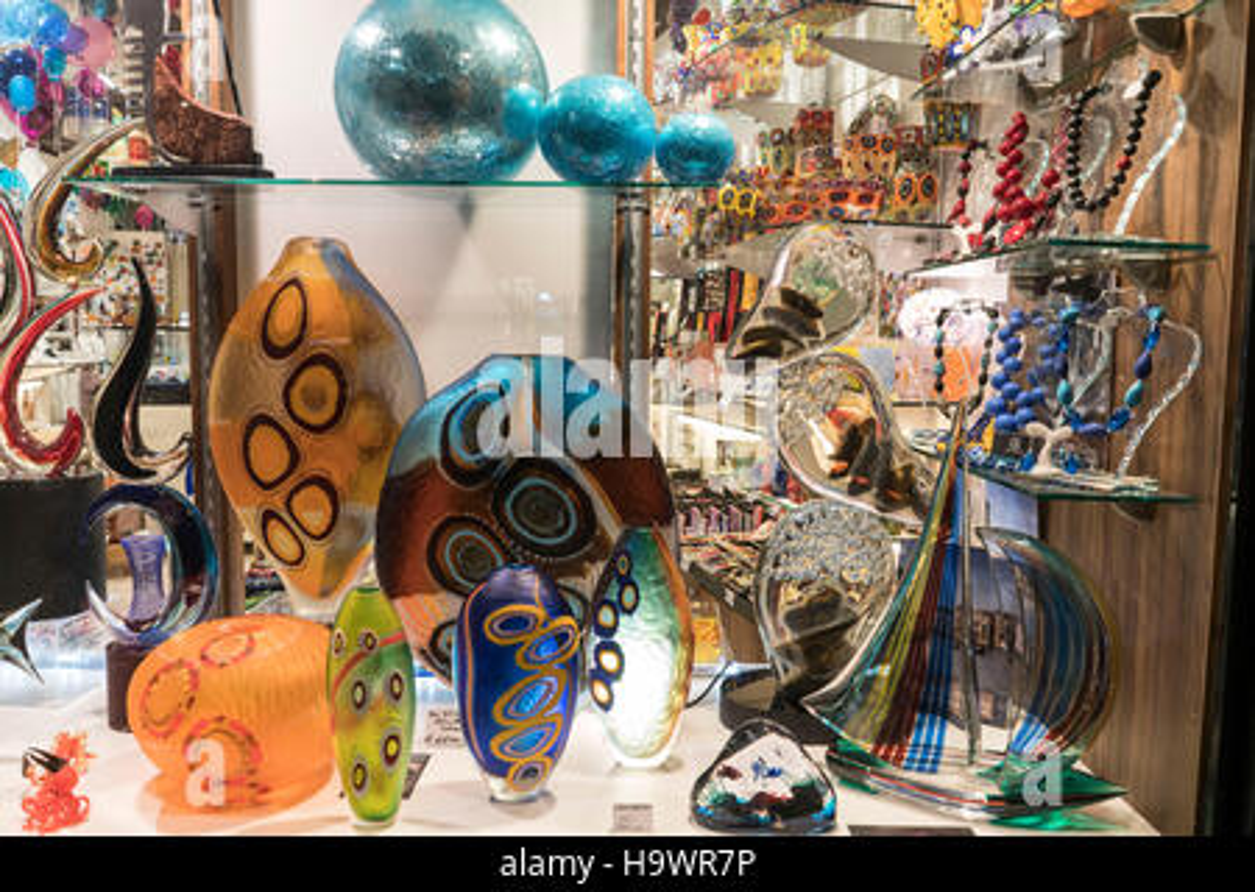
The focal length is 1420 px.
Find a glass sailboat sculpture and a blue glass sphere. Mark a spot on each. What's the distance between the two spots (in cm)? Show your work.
Glass sailboat sculpture: pixel (977, 675), depth ≈ 157.3 cm
Blue glass sphere: pixel (598, 129), depth ≈ 160.1 cm
Offset across the image ≈ 74.0 cm
Depth offset = 160.1 - 157.3 = 2.8 cm
Straight-line distance = √(offset across the image² + depth offset²) = √(74.0² + 2.8²) = 74.1 cm
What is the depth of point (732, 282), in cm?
194.6
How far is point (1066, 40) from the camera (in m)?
1.658
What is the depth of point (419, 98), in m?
1.581
